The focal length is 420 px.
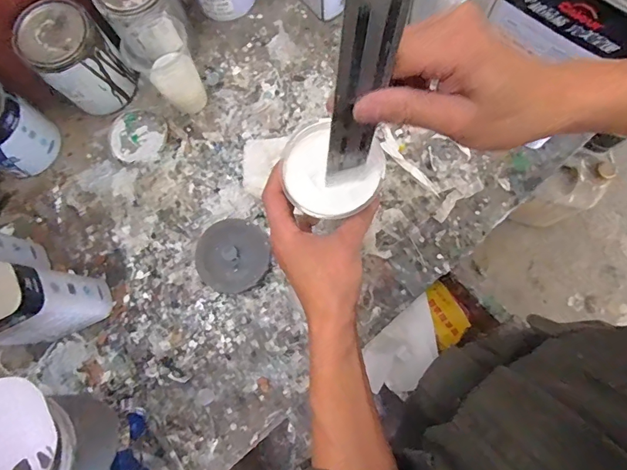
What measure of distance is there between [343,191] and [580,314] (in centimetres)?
135.1

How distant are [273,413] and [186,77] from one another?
1.607ft

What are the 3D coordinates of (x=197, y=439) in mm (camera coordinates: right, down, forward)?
(-154, 272, 568)

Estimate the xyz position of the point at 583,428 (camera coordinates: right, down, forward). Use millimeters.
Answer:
(157, 112, 246)

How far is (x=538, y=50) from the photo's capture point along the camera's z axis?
47.9 centimetres

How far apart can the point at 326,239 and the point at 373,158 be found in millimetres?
80

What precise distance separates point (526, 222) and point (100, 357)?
1325 mm

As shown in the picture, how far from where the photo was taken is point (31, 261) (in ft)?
1.92

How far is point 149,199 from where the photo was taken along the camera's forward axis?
0.64 m

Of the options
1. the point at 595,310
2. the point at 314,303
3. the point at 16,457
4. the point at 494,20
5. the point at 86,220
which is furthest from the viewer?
the point at 595,310

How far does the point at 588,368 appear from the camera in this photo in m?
0.29

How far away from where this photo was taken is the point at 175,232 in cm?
62.4

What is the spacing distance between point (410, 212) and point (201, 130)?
34.2 centimetres

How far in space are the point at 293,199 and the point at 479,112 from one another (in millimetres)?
158

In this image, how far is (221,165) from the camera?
642 millimetres

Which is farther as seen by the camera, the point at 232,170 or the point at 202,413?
the point at 232,170

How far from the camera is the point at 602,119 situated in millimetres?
242

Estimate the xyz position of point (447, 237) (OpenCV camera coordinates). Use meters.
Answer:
(0.192, 0.004, 0.604)

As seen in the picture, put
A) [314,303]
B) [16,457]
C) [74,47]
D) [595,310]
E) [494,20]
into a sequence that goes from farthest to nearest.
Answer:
[595,310] → [74,47] → [494,20] → [16,457] → [314,303]

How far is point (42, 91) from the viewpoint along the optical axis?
65.6cm

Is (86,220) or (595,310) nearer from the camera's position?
(86,220)

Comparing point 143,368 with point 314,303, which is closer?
point 314,303

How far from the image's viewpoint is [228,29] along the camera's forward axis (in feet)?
2.34
